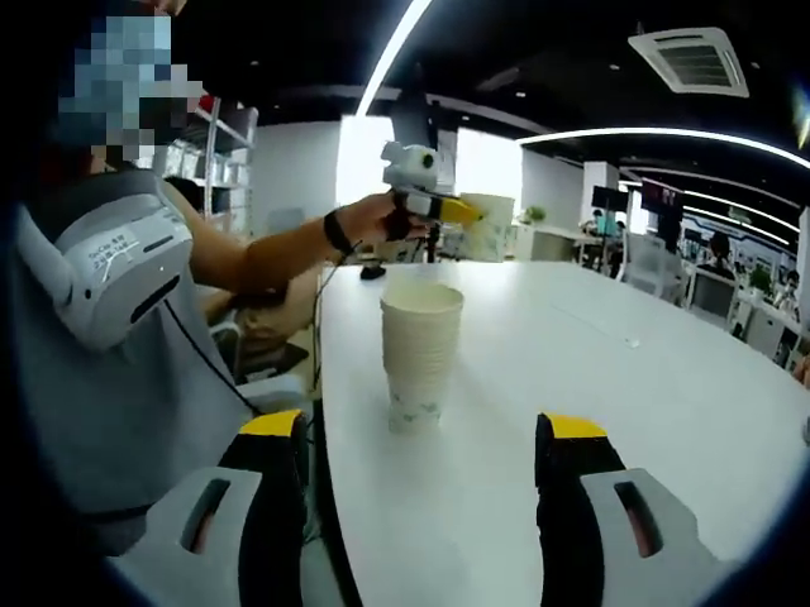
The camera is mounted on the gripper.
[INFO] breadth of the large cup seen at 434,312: 6 cm
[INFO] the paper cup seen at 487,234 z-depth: 29 cm
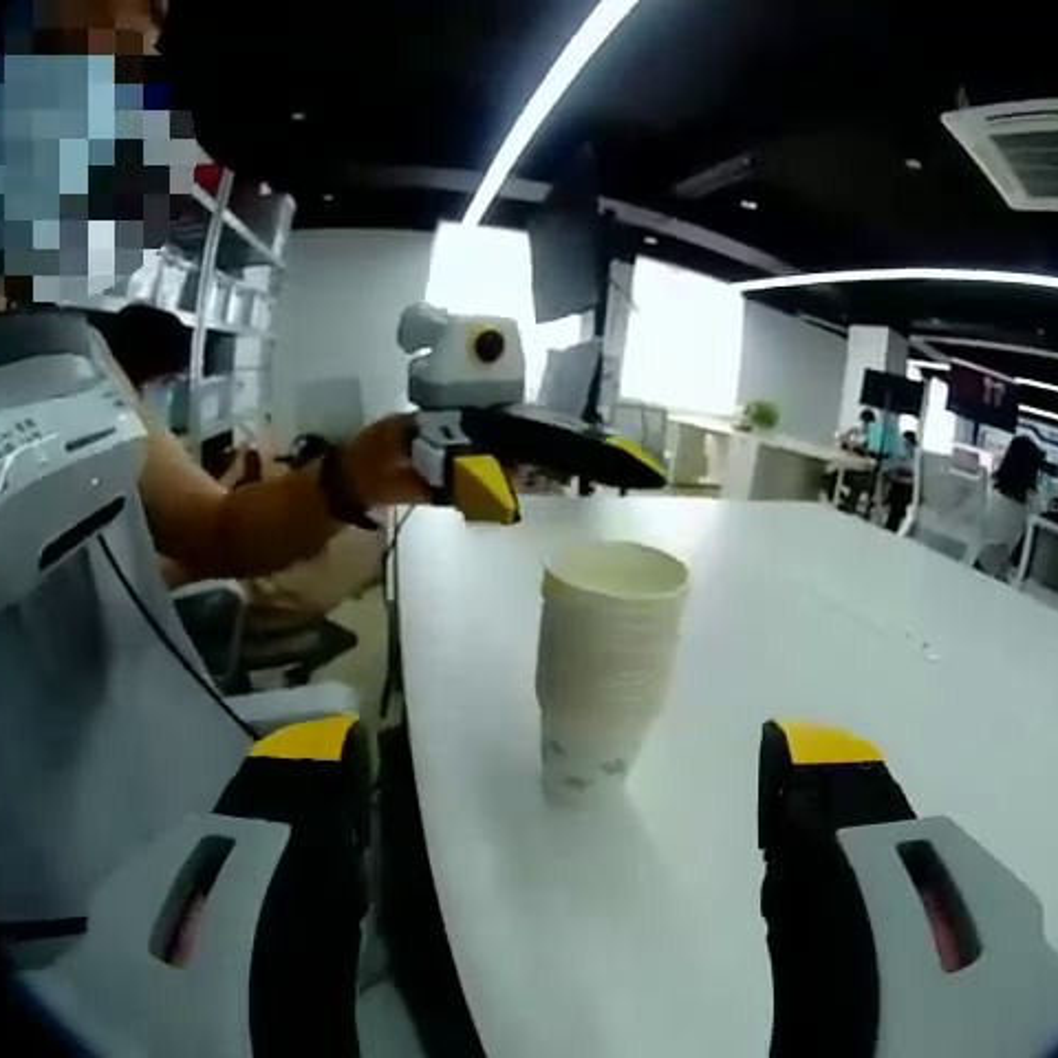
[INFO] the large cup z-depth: 20 cm
